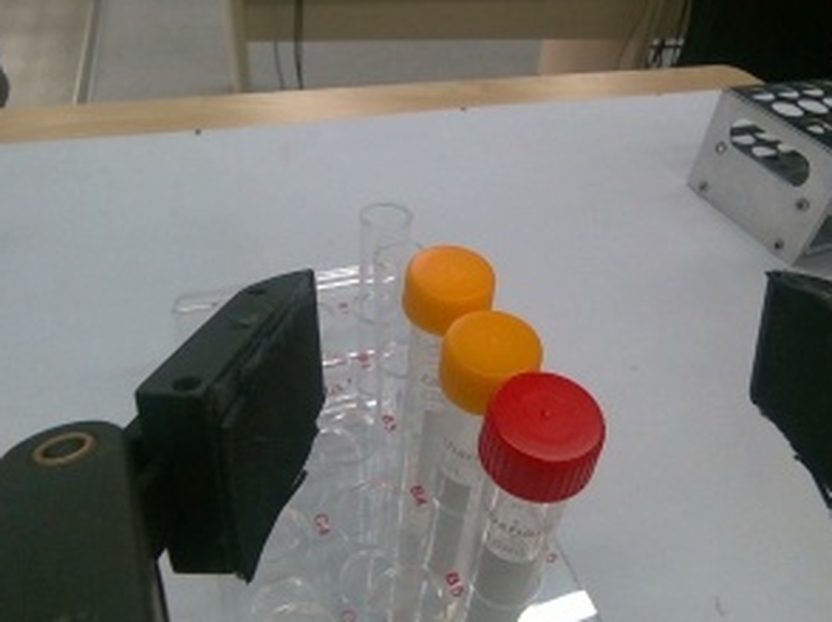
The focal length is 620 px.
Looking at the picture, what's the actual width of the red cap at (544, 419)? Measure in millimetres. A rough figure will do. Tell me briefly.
The red cap at (544, 419): about 20 millimeters.

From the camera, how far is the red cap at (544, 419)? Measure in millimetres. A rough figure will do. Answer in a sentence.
I'd say 104 millimeters.

